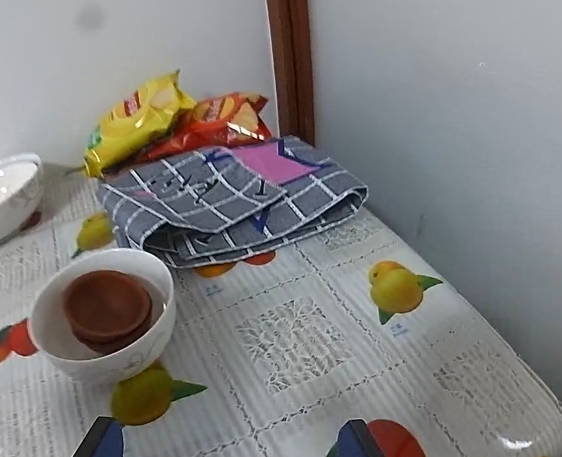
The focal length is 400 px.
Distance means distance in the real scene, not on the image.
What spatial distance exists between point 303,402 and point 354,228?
0.214 m

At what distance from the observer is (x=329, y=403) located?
266 mm

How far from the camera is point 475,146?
1.404 feet

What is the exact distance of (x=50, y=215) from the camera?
1.600ft

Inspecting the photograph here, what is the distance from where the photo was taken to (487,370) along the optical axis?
0.931 feet

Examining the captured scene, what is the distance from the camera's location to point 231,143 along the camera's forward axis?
52.3 centimetres

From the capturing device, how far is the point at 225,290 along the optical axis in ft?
1.183

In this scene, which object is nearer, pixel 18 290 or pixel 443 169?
pixel 18 290

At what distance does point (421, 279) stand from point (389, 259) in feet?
0.130

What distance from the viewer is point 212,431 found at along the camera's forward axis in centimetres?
24.8

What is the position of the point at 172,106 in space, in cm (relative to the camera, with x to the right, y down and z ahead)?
(-13.8, -16.9, 50.1)

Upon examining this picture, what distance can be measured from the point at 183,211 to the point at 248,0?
44.5 cm

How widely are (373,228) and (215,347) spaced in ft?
0.714

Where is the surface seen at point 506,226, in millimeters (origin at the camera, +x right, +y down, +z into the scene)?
(267, -17, 418)

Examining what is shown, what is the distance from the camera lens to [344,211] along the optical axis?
416mm

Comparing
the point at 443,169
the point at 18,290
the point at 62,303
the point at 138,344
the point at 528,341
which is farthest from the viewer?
the point at 443,169

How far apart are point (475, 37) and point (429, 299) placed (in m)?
0.295

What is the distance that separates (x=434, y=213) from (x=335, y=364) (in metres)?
0.320

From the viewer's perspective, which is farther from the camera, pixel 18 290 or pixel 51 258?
pixel 51 258

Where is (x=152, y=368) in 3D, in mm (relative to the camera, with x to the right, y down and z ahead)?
(-103, 111, 292)

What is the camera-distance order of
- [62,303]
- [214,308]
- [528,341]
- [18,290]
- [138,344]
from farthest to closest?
[528,341] → [18,290] → [214,308] → [62,303] → [138,344]

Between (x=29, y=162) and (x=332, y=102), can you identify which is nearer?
(x=29, y=162)

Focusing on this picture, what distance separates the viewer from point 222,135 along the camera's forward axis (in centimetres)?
52.9
